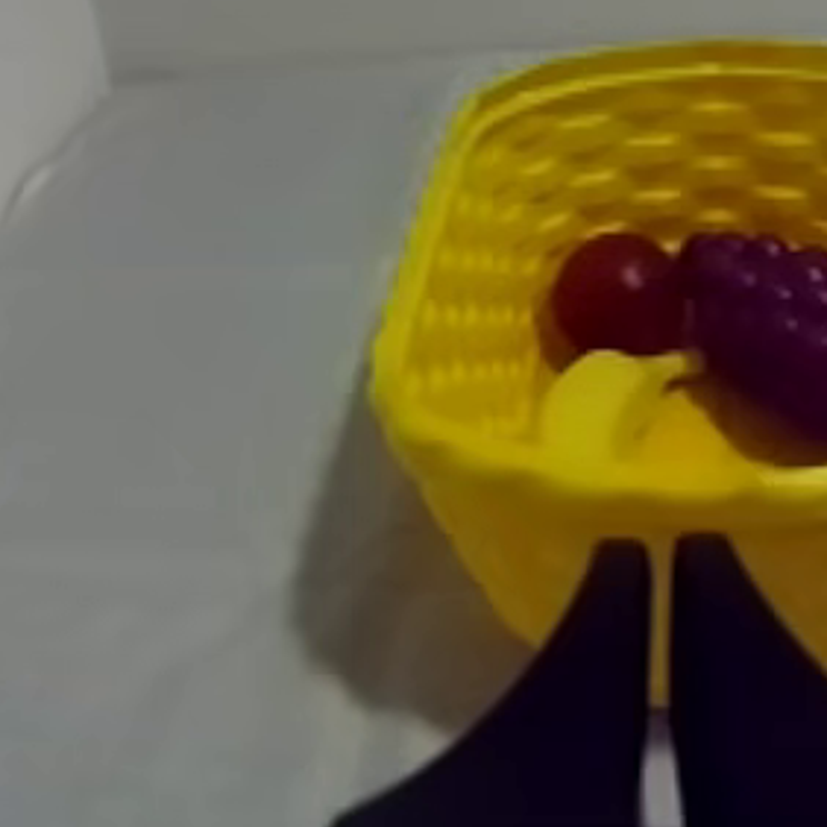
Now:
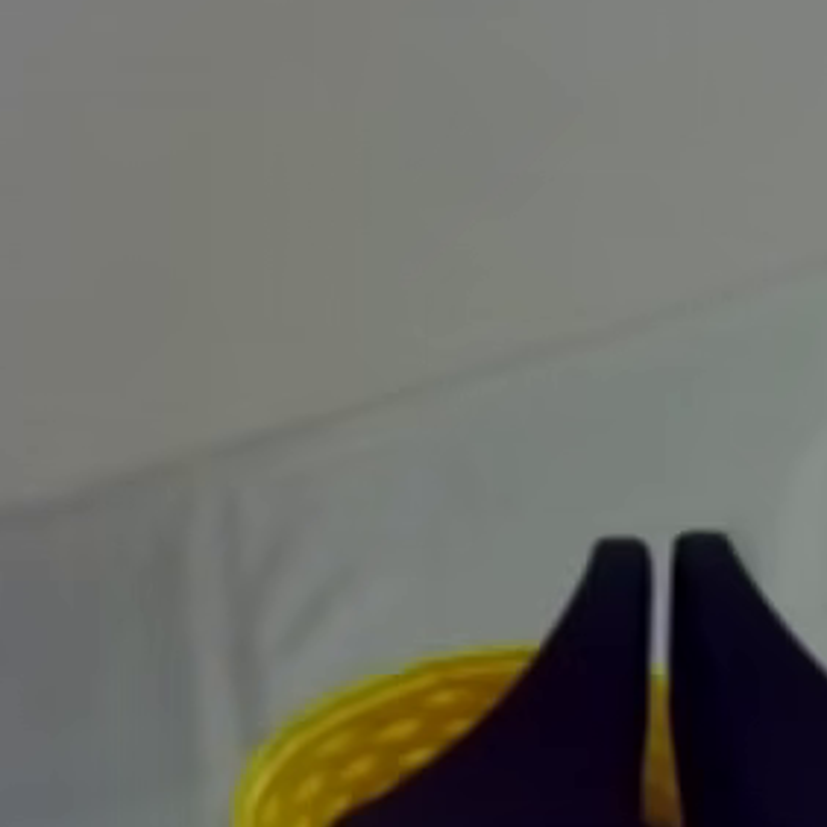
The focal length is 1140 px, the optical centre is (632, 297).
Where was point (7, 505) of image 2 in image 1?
[250, 60]
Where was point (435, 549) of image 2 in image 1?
hidden
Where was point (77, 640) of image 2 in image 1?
[278, 167]
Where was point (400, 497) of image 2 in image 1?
hidden
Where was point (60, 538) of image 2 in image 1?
[292, 102]
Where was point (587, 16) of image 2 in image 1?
out of view
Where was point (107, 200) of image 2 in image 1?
out of view
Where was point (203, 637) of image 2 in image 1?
[415, 172]
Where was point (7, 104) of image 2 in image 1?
out of view
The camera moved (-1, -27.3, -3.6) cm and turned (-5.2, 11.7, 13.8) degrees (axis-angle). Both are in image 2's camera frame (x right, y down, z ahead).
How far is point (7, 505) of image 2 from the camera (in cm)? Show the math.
Match in image 1: (250, 60)
Lens distortion: too large to triangulate
Depth ≈ 66.0 cm
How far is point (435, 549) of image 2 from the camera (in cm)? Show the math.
Match in image 1: hidden, so can't triangulate
Depth ≈ 62.5 cm
